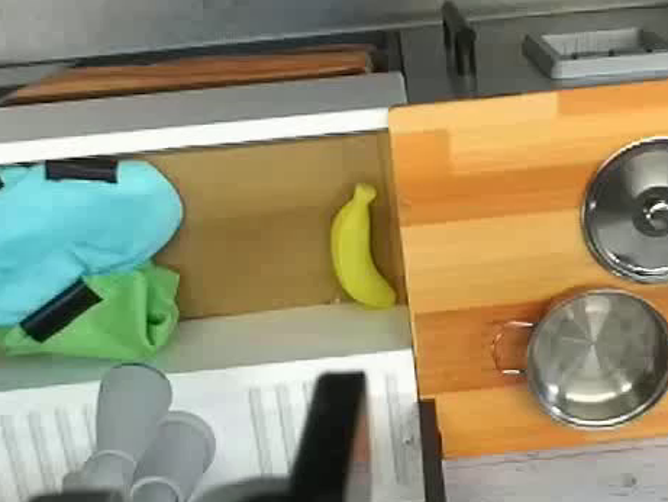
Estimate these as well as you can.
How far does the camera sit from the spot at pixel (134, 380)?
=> 59.5 cm
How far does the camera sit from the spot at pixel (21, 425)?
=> 76.0 cm
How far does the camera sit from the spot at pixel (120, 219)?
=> 77.3 cm
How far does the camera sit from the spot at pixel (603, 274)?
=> 68.1 cm
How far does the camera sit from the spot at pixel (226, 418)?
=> 73.2 cm
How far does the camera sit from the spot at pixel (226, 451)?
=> 73.9 cm
